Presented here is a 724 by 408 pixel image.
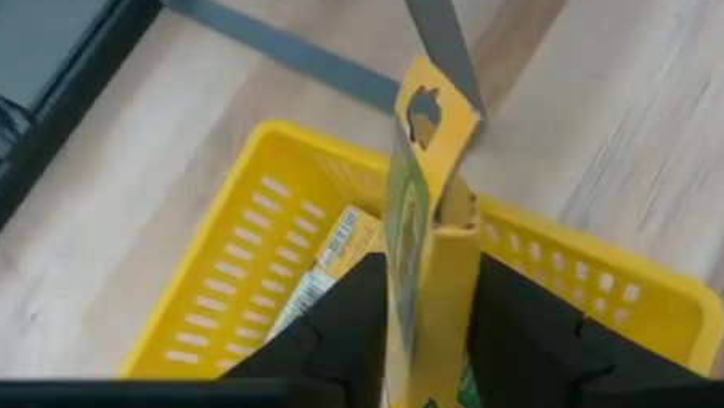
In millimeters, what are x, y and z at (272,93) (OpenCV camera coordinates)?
(-46, -57, 270)

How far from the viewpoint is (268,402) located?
0.115 ft

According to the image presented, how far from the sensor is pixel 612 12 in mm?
212

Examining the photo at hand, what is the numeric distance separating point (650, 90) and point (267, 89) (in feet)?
0.59

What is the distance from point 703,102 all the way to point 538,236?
10.3 cm

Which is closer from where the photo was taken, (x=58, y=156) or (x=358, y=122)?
(x=358, y=122)

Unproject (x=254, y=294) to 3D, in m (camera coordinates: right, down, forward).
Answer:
(-0.043, 0.036, 0.210)

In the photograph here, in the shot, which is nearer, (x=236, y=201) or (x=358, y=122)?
(x=236, y=201)

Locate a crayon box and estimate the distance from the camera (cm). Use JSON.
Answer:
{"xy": [426, 233], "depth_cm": 7.7}

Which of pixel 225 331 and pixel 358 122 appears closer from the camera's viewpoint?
pixel 225 331

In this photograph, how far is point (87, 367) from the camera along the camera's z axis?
25.9 centimetres

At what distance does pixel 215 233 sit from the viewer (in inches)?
7.37

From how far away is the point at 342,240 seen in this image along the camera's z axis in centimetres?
20.9

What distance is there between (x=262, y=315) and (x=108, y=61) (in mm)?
205

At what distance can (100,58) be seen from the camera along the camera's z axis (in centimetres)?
31.7

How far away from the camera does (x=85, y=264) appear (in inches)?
11.12

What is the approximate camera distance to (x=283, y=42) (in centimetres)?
27.6

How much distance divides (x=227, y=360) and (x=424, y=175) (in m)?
0.16
